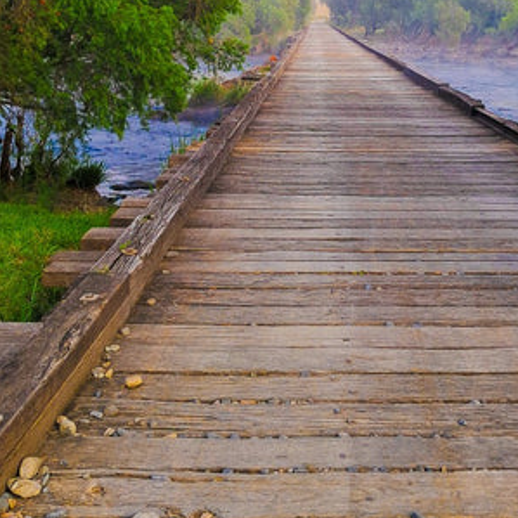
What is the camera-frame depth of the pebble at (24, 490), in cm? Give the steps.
Edges: (7, 487), (41, 489)
True size across the view ≈ 9.3 cm
Size in the image = √((41 - 7)² + (489 - 487)²) = 34 px
Focal length ≈ 640 px
Distance from the camera = focal length · true size / size in the image = 640 · 9.3 / 34 = 175.1 cm
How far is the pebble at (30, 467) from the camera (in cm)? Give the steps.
Edges: (19, 467), (41, 467)
True size across the view ≈ 6.3 cm
Size in the image = 41 - 19 = 22 px
Distance from the camera = focal length · true size / size in the image = 640 · 6.3 / 22 = 183.3 cm
